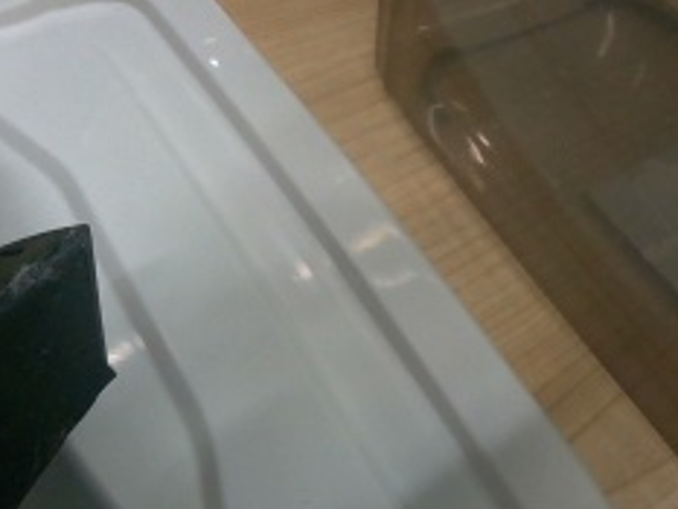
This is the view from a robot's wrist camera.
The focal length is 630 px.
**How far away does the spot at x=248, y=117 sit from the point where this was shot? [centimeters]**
17 cm

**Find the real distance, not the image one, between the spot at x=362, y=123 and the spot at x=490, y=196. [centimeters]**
4 cm

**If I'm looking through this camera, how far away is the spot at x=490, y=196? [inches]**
7 in

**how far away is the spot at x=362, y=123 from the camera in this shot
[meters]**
0.18 m

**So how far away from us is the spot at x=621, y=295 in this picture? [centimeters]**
16 cm

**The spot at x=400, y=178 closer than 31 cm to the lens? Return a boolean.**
true

